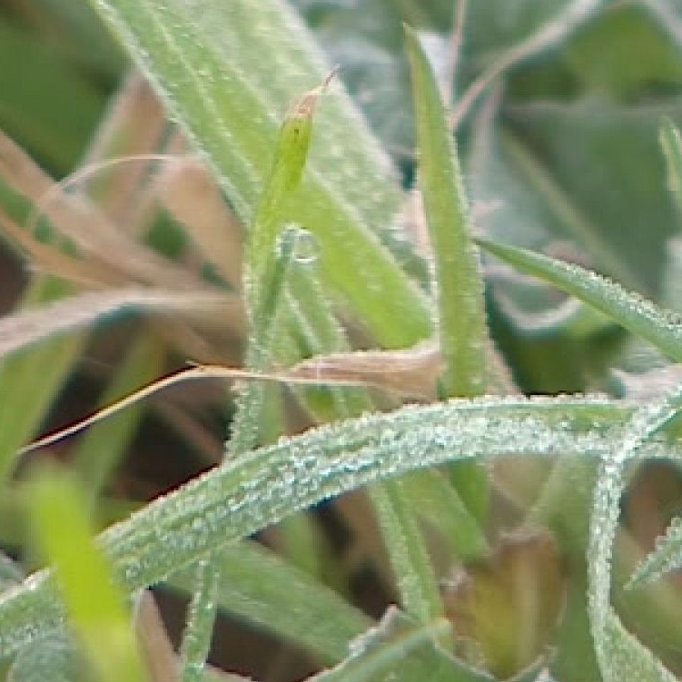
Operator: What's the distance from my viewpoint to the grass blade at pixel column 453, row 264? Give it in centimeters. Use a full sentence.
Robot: The camera is separated from the grass blade at pixel column 453, row 264 by 17.1 centimeters.
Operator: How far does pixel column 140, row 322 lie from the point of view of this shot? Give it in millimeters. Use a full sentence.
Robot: From the lens, pixel column 140, row 322 is about 201 millimeters away.
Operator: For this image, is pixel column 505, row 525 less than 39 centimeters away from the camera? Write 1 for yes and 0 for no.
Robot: 1
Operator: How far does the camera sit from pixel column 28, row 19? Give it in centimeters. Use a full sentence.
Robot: The distance between the lens and pixel column 28, row 19 is 22.7 centimeters.
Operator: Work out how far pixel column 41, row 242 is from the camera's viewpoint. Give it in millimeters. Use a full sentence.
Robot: The distance from the camera to pixel column 41, row 242 is 196 millimeters.
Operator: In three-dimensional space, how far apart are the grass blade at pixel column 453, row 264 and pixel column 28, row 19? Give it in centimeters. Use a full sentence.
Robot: The actual distance between the grass blade at pixel column 453, row 264 and pixel column 28, row 19 is close to 7.8 centimeters.
